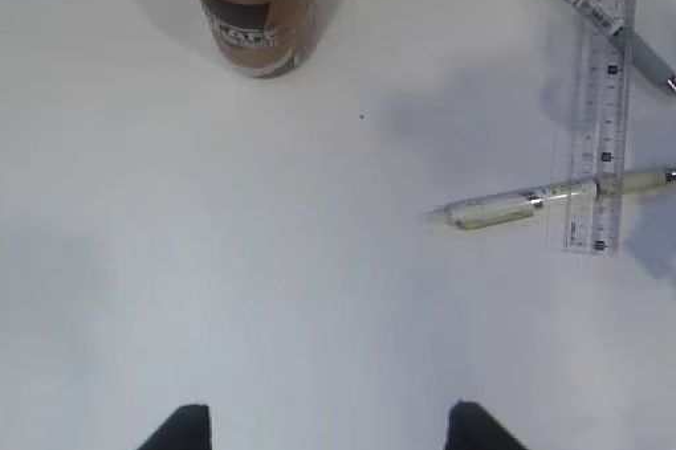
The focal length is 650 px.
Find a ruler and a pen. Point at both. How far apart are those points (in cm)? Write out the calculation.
Ruler: pixel (603, 65), depth ≈ 37.5 cm
Pen: pixel (648, 61), depth ≈ 37.3 cm
Difference in the image plane ≈ 2.5 cm
Depth difference = 37.5 − 37.3 = 0.2 cm
Straight-line distance = √(difference in the image plane² + depth difference²) = √(2.5² + 0.2²) = 2.5 cm
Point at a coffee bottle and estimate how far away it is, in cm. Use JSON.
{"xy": [261, 21], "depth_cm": 30.6}
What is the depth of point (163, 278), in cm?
37.3
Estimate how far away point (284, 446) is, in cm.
36.7
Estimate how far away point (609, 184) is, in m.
0.370
